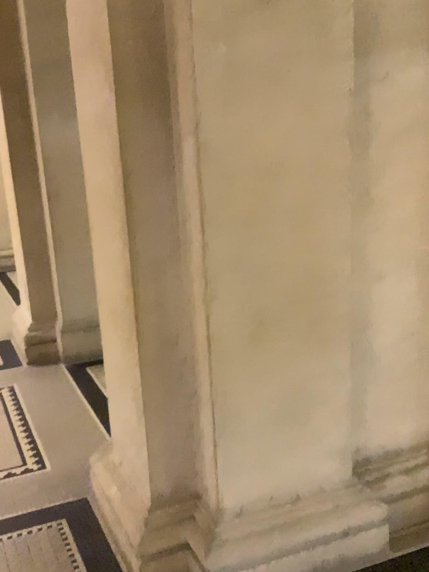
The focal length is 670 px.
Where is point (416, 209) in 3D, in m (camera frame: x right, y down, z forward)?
(0.71, -0.27, 2.40)

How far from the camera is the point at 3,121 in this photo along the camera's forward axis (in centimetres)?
444

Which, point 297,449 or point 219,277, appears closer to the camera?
point 219,277

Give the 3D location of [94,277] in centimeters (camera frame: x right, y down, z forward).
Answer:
(-44, -3, 242)

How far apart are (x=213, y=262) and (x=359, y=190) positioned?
22.0 inches

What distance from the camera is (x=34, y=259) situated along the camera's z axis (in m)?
4.57

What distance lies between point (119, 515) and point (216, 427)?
651mm

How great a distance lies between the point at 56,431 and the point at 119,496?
3.40 ft

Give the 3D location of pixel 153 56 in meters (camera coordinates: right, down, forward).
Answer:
(-0.18, -0.69, 2.02)

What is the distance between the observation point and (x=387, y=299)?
244cm

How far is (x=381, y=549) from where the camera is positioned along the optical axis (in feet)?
7.99

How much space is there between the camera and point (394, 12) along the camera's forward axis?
7.22ft

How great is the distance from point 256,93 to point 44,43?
2688 millimetres

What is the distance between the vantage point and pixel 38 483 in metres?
2.99

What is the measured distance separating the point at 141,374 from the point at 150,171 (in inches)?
25.9

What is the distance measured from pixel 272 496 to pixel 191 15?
5.06 feet

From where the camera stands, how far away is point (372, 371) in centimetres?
247

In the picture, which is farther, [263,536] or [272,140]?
[263,536]

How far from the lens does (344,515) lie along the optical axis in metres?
2.35

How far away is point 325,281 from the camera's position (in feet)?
7.21
